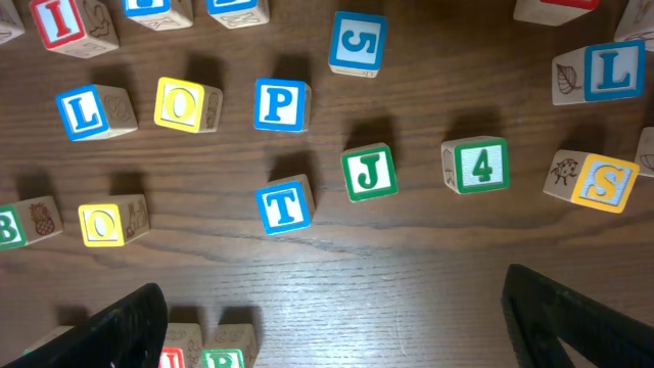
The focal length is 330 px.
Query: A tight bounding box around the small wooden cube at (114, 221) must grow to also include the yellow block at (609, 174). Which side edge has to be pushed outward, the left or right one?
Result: right
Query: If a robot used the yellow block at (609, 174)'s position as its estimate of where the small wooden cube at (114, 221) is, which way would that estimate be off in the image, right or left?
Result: right
